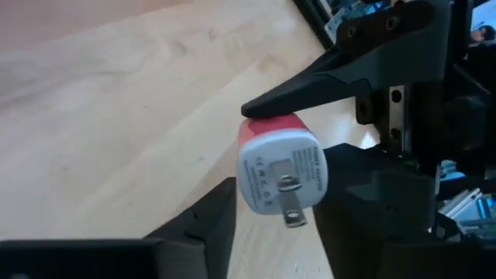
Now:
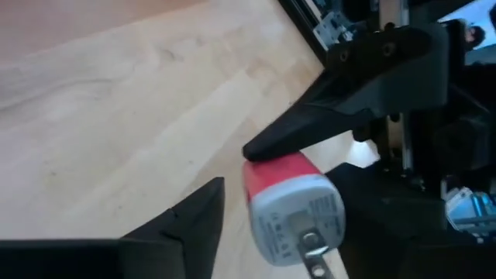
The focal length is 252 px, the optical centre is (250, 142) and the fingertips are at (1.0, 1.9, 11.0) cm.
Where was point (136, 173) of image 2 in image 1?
[145, 171]
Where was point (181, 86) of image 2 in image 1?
[192, 81]
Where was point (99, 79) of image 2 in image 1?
[108, 71]
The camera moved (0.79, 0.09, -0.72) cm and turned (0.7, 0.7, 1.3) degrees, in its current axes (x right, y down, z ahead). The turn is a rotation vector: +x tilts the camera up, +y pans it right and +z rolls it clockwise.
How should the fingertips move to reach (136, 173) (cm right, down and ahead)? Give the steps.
In image 1: (145, 171)
Lens distortion: small
Corrected for the turn = (145, 171) rotated by (-0.7, -0.7, -1.3) degrees = (142, 177)
Shift in x = 142 - 136 = 6 px, too small to triangulate
Depth by eye ≈ 18.0 cm
Right of the camera = (x - centre x) × depth / focal length = (136 - 250) × 18.0 / 252 = -8.1 cm
Down from the camera = (y - centre y) × depth / focal length = (173 - 142) × 18.0 / 252 = 2.2 cm
From the fingertips = (right, down, depth) - fingertips = (-8.1, 2.2, 18.0) - (1.0, 1.9, 11.0) = (-9.1, 0.3, 7.0) cm
Between the fingers? no
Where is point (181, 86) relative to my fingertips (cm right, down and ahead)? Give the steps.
In image 1: (192, 81)
Lens distortion: small
Corrected for the turn = (192, 81) rotated by (-0.7, -0.7, -1.3) degrees = (188, 85)
Shift in x = 188 - 181 = 7 px, too small to triangulate
Depth by eye ≈ 23.9 cm
Right of the camera = (x - centre x) × depth / focal length = (181 - 250) × 23.9 / 252 = -6.5 cm
Down from the camera = (y - centre y) × depth / focal length = (86 - 142) × 23.9 / 252 = -5.3 cm
From the fingertips = (right, down, depth) - fingertips = (-6.5, -5.3, 23.9) - (1.0, 1.9, 11.0) = (-7.5, -7.2, 12.9) cm
Between the fingers? no
